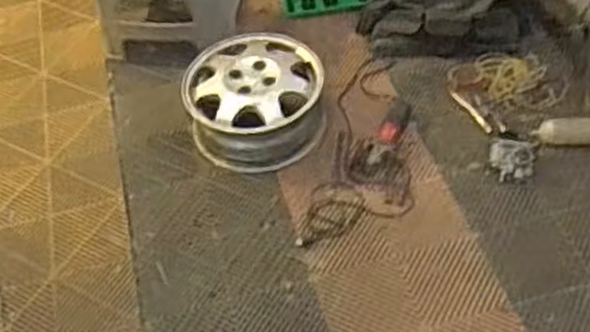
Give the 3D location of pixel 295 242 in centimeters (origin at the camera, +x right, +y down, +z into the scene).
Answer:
(0.0, 18.5, 174.3)

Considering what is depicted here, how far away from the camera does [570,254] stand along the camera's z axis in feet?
5.416

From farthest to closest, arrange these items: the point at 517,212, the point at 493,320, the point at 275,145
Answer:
the point at 275,145 > the point at 517,212 > the point at 493,320

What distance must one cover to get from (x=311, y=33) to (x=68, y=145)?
845 millimetres

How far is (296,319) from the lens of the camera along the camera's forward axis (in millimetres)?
1623

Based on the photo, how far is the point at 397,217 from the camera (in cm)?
176.1

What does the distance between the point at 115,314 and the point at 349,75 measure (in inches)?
36.43

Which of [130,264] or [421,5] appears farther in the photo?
[421,5]

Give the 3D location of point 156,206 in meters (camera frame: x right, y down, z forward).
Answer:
(-0.366, 0.105, 1.871)

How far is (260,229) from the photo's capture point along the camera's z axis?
1.793m

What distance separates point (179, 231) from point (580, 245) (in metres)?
0.954

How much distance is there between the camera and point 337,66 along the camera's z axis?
208.7 cm

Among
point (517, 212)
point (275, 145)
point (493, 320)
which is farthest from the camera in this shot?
point (275, 145)

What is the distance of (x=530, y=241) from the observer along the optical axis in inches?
66.75

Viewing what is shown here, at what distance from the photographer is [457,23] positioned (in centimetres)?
204.7

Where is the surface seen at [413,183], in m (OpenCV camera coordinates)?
(0.299, 0.043, 1.815)

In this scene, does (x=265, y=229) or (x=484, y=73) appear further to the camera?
(x=484, y=73)

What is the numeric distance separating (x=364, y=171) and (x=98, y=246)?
70.4 cm

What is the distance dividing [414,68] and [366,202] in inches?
19.00

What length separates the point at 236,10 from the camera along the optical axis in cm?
227.5

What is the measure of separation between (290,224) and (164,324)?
15.53 inches

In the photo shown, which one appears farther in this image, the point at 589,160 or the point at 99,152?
the point at 99,152

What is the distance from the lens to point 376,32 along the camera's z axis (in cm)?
216.2
